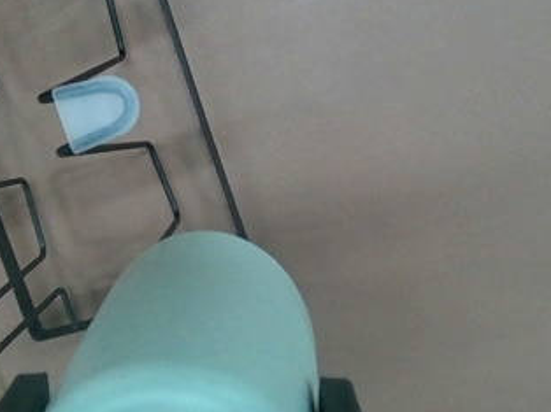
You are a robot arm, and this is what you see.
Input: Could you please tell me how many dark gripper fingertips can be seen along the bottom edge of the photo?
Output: Two fingertips
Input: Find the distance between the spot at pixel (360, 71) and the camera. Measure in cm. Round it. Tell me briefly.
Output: 34 centimeters.
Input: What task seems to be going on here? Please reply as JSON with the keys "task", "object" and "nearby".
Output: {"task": "moving a held object near a rack, perhaps to place it there or after taking it off", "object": "teal cup-like object", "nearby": "black wire rack"}
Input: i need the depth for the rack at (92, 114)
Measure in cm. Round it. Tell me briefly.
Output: The rack at (92, 114) sits about 21 centimeters away.
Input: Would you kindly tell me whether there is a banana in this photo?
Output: No, there is no banana in view.
